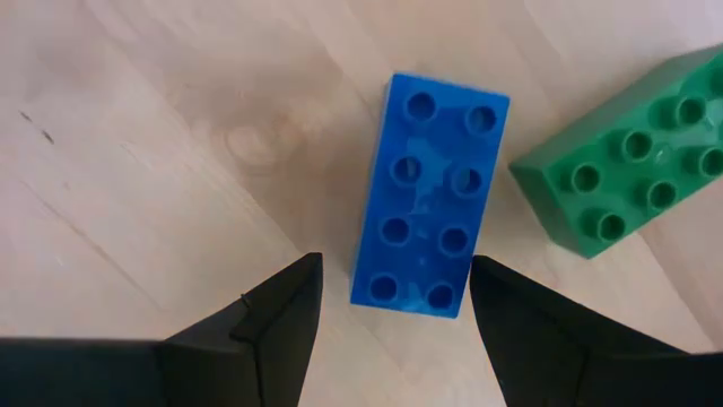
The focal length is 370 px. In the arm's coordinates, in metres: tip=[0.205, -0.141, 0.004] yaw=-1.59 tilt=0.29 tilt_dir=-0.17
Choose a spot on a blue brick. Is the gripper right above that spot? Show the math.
Blue brick: at (429, 195)
Going straight down, the gripper lands at: (398, 270)
Error right in the image ≈ 0.007 m
Error up in the image ≈ 0.023 m
Image right, in the arm's axes = (cos(yaw), sin(yaw)) = (cos(-1.59), sin(-1.59)) = (-0.019, -1.000)
Image up, in the arm's axes = (-sin(yaw), cos(yaw)) = (1.000, -0.019)
Move = error right × image right + error up × image up = 0.007 × (-0.019, -1.000) + 0.023 × (1.000, -0.019) = (0.023, -0.007) m
New position = tip + move = (0.205, -0.141) + (0.023, -0.007) = (0.228, -0.148) m
Length of the move = √(0.023² + (-0.007)²) = 0.024 m
Lined up (within 0.02 m)? 0.024 ≥ 0.02, so no
